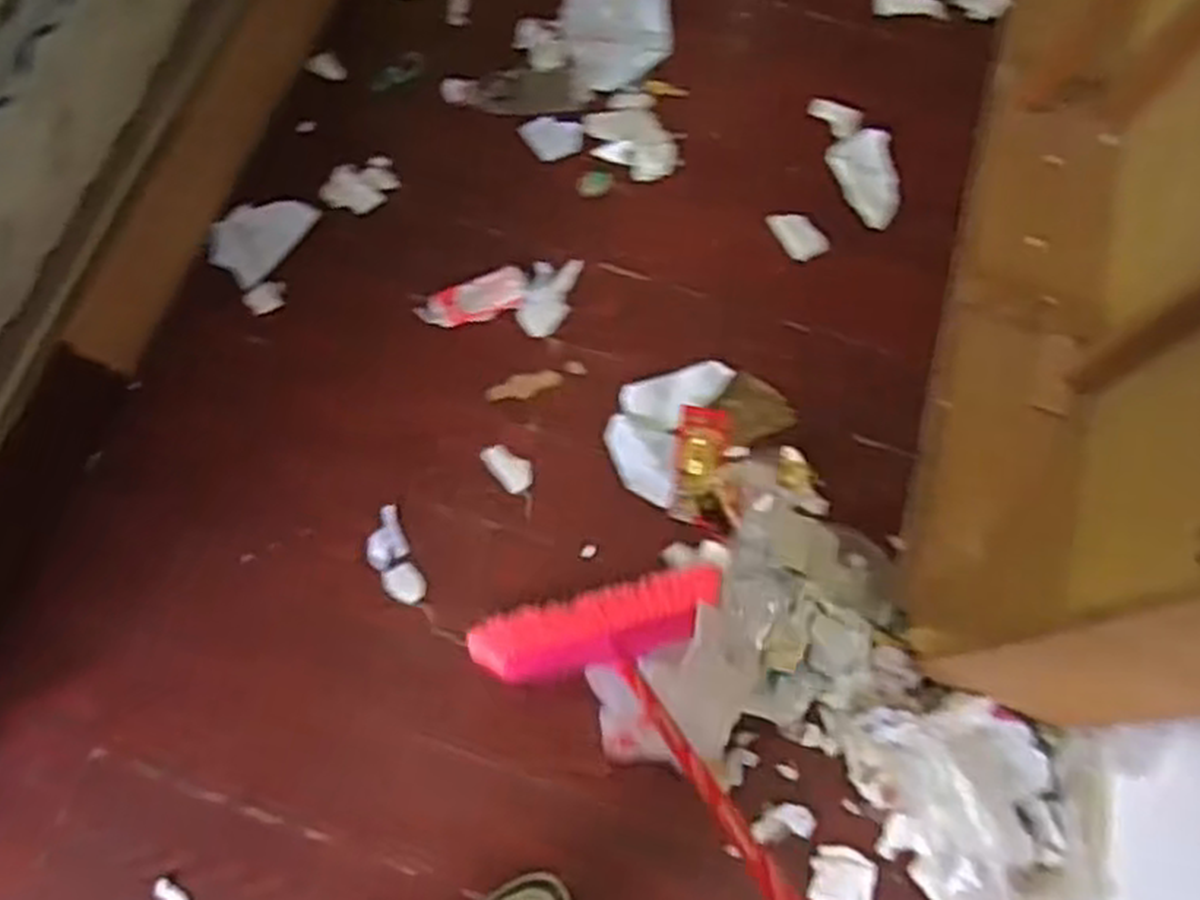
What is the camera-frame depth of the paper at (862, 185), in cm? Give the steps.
Edges: (842, 139), (886, 228)
True span across the view ≈ 16.4 cm
Span in pixels = √((886 − 842)² + (228 − 139)²) = 99 px
Focal length ≈ 990 px
Depth = focal length × true span ÷ span in pixels = 990 × 16.4 ÷ 99 = 164.0 cm
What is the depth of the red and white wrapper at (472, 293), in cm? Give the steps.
Edges: (420, 318), (528, 278)
True span across the view ≈ 17.8 cm
Span in pixels = √((528 − 420)² + (318 − 278)²) = 115 px
Depth = focal length × true span ÷ span in pixels = 990 × 17.8 ÷ 115 = 153.2 cm
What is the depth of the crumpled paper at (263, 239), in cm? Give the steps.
Edges: (312, 205), (238, 287)
True span across the view ≈ 17.3 cm
Span in pixels = √((312 − 238)² + (287 − 205)²) = 110 px
Depth = focal length × true span ÷ span in pixels = 990 × 17.3 ÷ 110 = 155.7 cm
